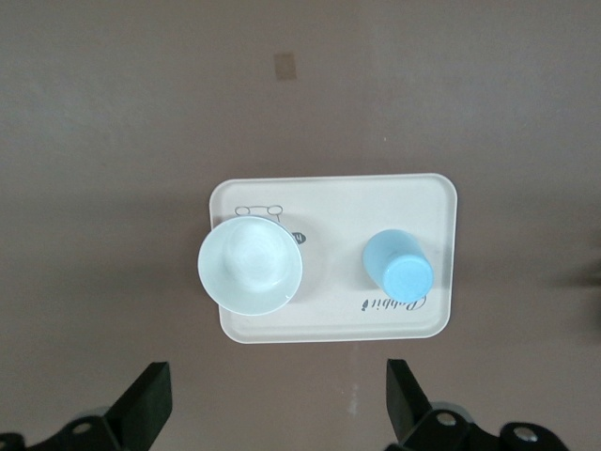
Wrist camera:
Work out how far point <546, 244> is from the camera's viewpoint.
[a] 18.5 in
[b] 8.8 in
a

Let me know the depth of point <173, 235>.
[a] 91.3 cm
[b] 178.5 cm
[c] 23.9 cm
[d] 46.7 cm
d

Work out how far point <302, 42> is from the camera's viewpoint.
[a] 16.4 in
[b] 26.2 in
a

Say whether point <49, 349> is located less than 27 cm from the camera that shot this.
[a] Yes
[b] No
b

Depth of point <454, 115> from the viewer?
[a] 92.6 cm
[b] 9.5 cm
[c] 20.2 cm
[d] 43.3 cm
d

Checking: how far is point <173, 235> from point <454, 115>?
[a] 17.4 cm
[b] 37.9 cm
b

